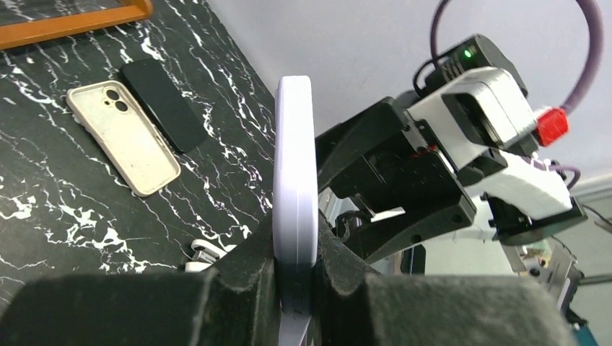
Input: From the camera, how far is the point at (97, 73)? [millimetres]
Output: 403 millimetres
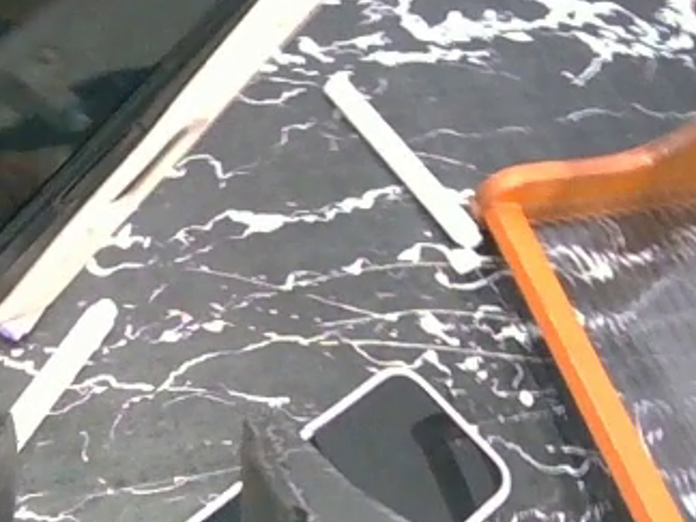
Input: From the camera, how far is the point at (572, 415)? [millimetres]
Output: 467 millimetres
